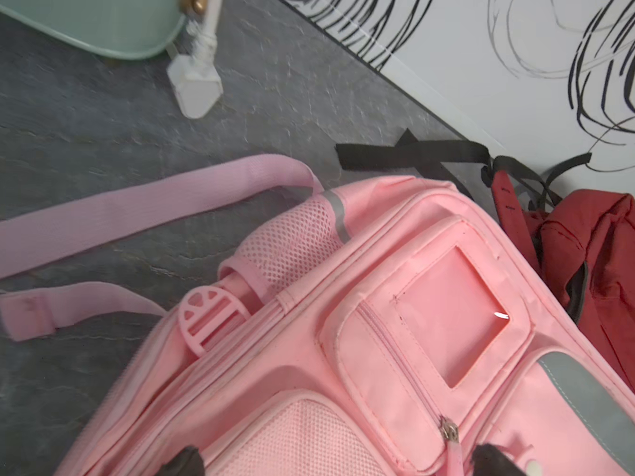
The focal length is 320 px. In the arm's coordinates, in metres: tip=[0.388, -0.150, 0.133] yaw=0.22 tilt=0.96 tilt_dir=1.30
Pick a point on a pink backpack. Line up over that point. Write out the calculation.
Pink backpack: pixel (378, 343)
Going straight down, the gripper lands at: (254, 437)
Error right in the image ~ 0.073 m
Error up in the image ~ 0.045 m
Image right, in the arm's axes = (cos(yaw), sin(yaw)) = (cos(0.22), sin(0.22)) = (0.976, 0.218)
Image up, in the arm's axes = (-sin(yaw), cos(yaw)) = (-0.218, 0.976)
Move = error right * image right + error up * image up = 0.073 * (0.976, 0.218) + 0.045 * (-0.218, 0.976) = (0.061, 0.060) m
Goal = tip + move = (0.388, -0.150) + (0.061, 0.060) = (0.449, -0.090) m
Distance to move = sqrt(0.061**2 + 0.060**2) = 0.086 m
Lined up to begin with (within 0.02 m)? 0.086 >= 0.02, so no
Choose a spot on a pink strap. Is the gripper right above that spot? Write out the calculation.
Pink strap: pixel (40, 309)
Going straight down, the gripper lands at: (254, 437)
Error right in the image ~ -0.097 m
Error up in the image ~ 0.056 m
Image right, in the arm's axes = (cos(yaw), sin(yaw)) = (cos(0.22), sin(0.22)) = (0.976, 0.218)
Image up, in the arm's axes = (-sin(yaw), cos(yaw)) = (-0.218, 0.976)
Move = error right * image right + error up * image up = -0.097 * (0.976, 0.218) + 0.056 * (-0.218, 0.976) = (-0.107, 0.034) m
Goal = tip + move = (0.388, -0.150) + (-0.107, 0.034) = (0.281, -0.116) m
Distance to move = sqrt((-0.107)**2 + 0.034**2) = 0.112 m
Lined up (within 0.02 m)? 0.112 >= 0.02, so no
